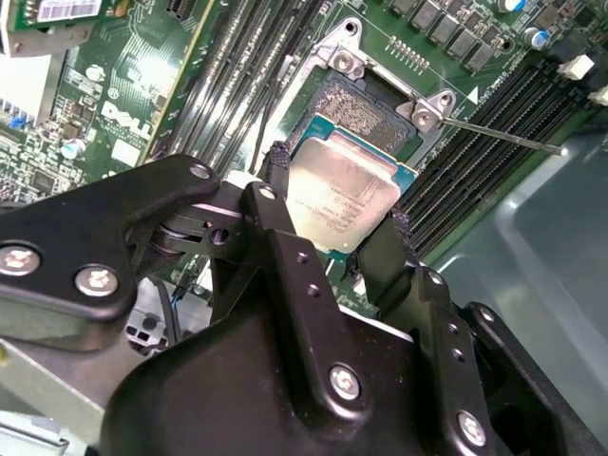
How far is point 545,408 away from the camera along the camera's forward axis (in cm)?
8.4

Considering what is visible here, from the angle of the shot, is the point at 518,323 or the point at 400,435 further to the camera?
the point at 518,323

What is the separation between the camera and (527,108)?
0.177 meters

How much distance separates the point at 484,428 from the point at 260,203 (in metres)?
0.072

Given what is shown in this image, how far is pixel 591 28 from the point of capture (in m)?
0.160

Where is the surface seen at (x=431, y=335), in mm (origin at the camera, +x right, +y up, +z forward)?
(30, -26, 88)

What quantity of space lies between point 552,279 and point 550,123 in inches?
2.96

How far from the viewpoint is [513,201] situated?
7.91 inches

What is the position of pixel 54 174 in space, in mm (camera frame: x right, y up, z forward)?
(-142, 30, 214)

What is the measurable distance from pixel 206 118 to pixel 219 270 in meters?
0.106

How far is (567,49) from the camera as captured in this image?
15.1 cm

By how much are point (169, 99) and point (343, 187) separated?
8.1 centimetres

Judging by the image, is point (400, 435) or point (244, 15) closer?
point (400, 435)

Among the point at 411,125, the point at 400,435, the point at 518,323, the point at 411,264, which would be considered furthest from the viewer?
the point at 411,125

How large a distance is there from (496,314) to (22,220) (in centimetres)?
12.3

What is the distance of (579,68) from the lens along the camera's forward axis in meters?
0.152

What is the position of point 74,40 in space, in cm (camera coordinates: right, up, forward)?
(-8.9, 7.2, 14.5)

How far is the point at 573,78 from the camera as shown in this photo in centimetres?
15.5

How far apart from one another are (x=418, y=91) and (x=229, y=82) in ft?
0.294

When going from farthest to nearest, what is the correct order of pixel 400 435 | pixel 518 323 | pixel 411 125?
pixel 411 125 > pixel 518 323 > pixel 400 435

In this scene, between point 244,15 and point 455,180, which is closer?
point 244,15

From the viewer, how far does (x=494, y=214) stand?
8.15 inches

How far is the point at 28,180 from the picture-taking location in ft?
0.714
